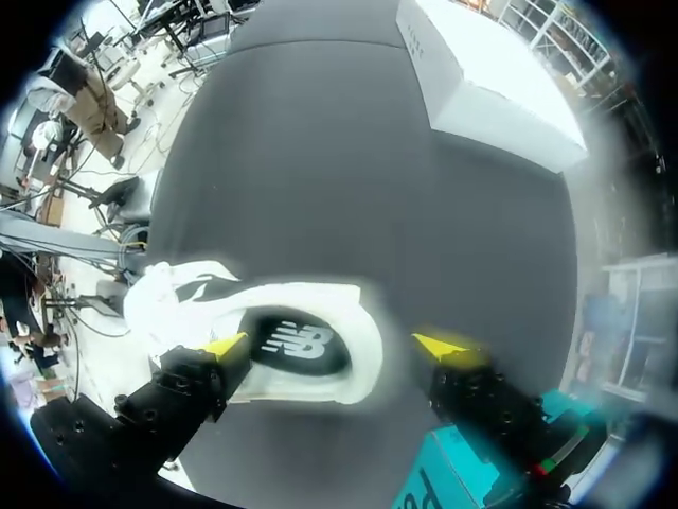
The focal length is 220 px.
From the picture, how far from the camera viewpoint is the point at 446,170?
23.2cm

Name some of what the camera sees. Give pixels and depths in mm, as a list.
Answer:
- shoe (297, 340): 172 mm

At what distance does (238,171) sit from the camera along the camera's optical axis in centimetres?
23.9

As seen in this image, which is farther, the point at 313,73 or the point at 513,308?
the point at 313,73

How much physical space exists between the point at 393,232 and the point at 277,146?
169 millimetres

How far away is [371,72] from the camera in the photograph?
25.0 cm

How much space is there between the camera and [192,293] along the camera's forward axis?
16.0cm

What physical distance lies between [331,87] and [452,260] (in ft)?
0.91

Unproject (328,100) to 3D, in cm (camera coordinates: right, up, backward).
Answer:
(-0.4, 20.9, -24.6)

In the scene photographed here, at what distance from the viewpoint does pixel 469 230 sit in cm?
22.5

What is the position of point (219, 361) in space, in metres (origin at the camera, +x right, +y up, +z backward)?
(-0.044, -0.040, -0.072)

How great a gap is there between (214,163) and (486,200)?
1.150 feet

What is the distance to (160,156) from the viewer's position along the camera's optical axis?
107.2 centimetres

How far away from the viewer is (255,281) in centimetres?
22.6

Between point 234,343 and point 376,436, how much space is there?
237 mm

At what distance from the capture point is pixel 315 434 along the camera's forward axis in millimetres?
207

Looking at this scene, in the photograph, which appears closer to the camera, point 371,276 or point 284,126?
point 371,276

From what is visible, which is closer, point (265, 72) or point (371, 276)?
point (371, 276)
